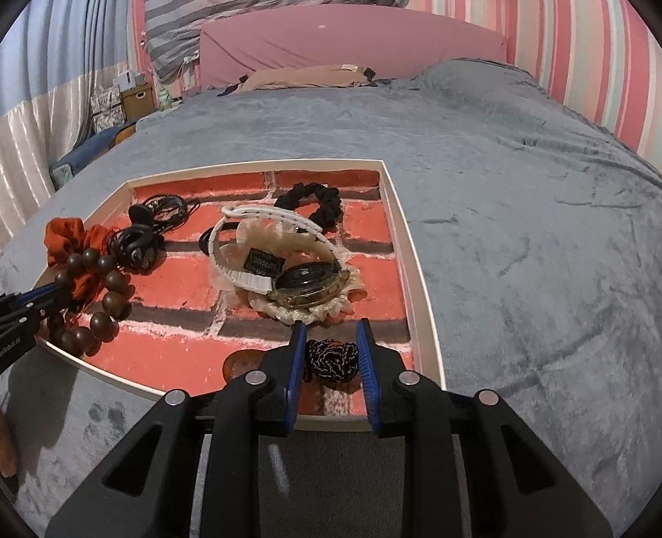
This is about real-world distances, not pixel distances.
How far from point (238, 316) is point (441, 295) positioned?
13.5 cm

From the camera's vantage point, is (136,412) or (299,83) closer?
(136,412)

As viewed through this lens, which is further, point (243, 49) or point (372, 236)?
point (243, 49)

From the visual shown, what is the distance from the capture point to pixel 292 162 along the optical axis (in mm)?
259

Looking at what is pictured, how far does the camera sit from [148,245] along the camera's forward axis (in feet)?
0.613

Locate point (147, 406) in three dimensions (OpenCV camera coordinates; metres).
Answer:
(-0.103, 0.079, 0.108)

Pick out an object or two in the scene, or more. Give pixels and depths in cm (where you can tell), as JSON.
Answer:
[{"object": "black braided cord", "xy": [331, 360]}, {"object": "cream frilly scrunchie", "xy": [303, 313]}, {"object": "black scrunchie", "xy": [313, 203]}, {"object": "white strap", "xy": [251, 280], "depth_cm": 14.9}]

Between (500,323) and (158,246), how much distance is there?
281 mm

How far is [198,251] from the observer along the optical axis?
20.5cm

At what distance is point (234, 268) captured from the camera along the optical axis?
147mm

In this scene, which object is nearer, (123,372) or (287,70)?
(123,372)

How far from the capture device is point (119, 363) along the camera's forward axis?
127 millimetres

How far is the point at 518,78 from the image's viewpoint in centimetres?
82.5

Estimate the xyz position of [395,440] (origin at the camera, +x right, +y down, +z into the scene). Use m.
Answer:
(0.031, 0.083, 0.106)

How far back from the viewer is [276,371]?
80mm

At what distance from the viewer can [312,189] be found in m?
0.240

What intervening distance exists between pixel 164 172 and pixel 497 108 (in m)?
0.835

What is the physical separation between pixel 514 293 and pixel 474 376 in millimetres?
83
